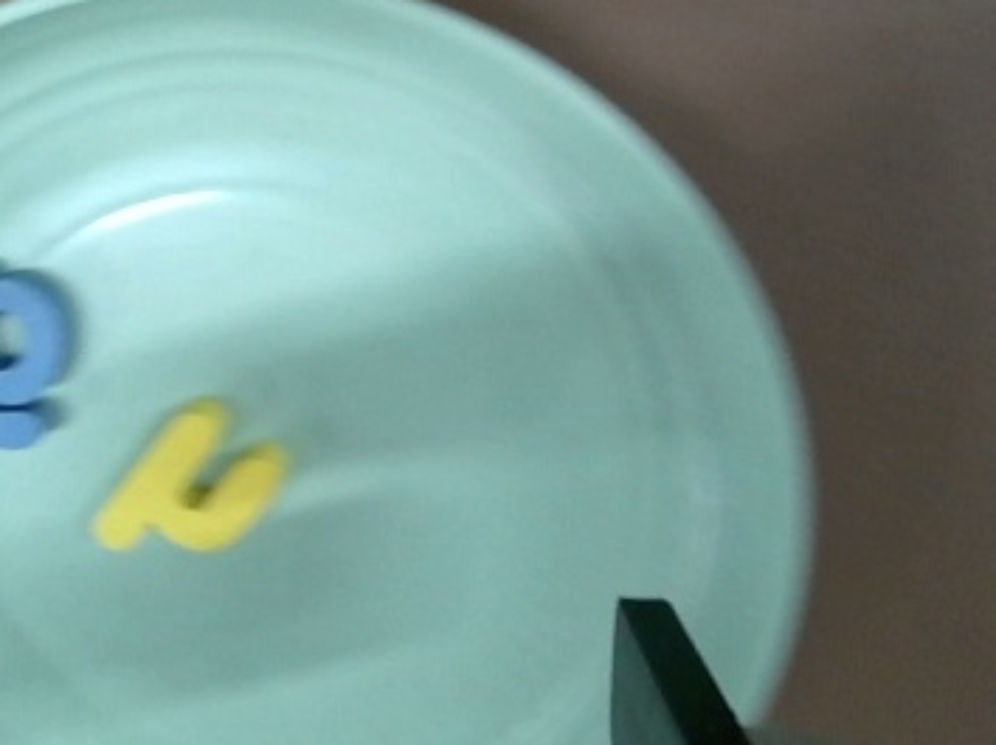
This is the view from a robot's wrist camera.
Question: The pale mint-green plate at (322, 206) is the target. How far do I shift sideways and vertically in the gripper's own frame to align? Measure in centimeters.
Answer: It's 0.2 centimeters to the right and 6.5 centimeters up in the gripper's frame.

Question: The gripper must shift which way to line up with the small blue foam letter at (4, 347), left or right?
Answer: Looks like left.

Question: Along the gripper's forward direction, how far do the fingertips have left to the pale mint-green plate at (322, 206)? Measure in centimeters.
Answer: Approximately 4.1 centimeters.

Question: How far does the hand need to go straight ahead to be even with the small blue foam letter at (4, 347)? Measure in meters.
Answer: Estimated 0.046 meters.

